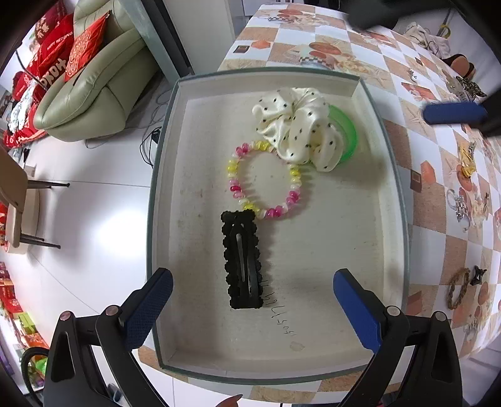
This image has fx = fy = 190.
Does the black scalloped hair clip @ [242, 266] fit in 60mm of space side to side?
yep
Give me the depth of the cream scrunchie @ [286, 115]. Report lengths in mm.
Around 131mm.
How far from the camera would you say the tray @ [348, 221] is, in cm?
Roughly 15.9cm.
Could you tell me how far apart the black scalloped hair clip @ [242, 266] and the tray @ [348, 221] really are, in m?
Just about 0.101m.
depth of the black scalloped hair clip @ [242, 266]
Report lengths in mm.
Depth: 151mm.
